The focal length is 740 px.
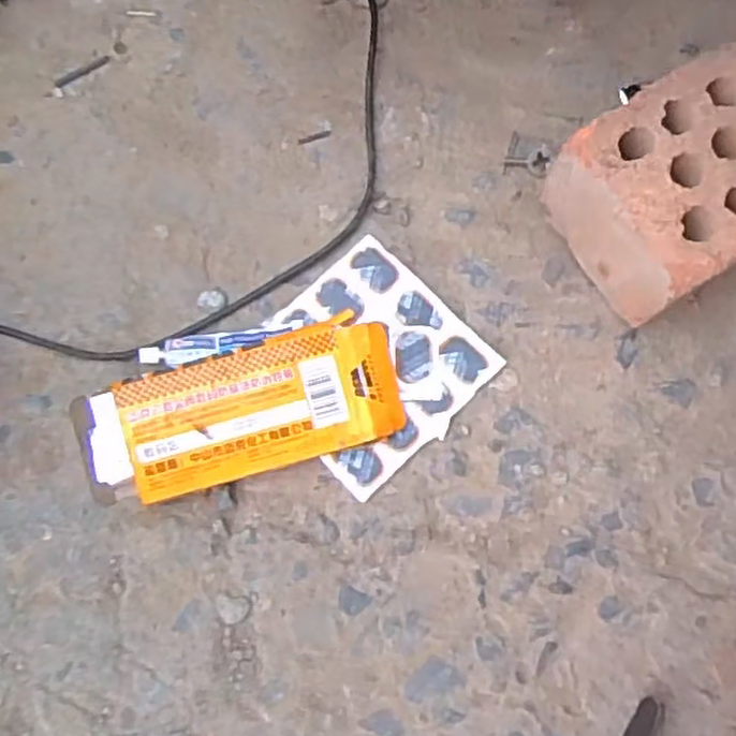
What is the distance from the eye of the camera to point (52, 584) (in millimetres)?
447

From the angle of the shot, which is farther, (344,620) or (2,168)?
(2,168)

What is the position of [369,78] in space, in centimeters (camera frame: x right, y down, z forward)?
(0.1, -20.1, 51.5)

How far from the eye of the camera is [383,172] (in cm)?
50.2

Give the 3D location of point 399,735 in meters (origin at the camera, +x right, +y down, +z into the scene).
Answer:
(0.018, 0.215, 0.432)

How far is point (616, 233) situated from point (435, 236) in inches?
4.78

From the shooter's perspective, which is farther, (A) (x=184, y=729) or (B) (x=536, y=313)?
(B) (x=536, y=313)

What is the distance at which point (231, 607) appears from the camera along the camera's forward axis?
447 mm

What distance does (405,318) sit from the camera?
477 millimetres

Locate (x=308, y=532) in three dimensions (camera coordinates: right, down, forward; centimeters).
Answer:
(-3.7, 10.2, 45.6)

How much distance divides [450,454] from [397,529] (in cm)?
5.7

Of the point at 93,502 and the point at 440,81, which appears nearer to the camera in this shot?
the point at 93,502

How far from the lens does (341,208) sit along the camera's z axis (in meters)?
0.49

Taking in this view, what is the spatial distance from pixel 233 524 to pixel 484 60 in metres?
0.36

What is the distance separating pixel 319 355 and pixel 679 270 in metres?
0.21

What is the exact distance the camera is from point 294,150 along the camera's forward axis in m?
0.50

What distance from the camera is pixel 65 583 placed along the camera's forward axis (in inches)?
17.59

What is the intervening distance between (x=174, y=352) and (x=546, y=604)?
275mm

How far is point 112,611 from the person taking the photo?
17.52 inches

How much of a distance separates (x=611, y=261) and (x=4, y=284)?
15.17 inches

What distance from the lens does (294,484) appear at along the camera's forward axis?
46.5cm
